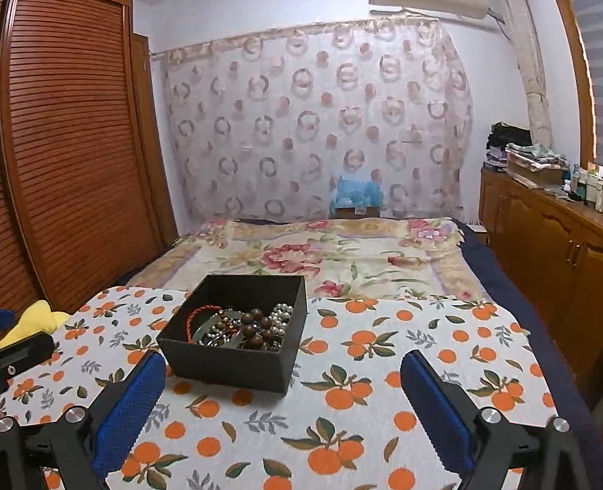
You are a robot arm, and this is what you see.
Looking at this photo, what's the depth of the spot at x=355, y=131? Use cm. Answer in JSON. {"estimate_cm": 196.1}
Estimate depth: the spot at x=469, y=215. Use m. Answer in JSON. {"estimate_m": 2.007}
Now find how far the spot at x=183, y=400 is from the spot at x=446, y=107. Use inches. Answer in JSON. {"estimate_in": 86.8}
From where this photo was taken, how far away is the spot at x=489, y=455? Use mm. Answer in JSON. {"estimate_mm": 45}
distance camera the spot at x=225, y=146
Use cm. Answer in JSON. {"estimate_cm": 210.5}
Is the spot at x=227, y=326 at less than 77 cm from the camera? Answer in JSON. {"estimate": true}
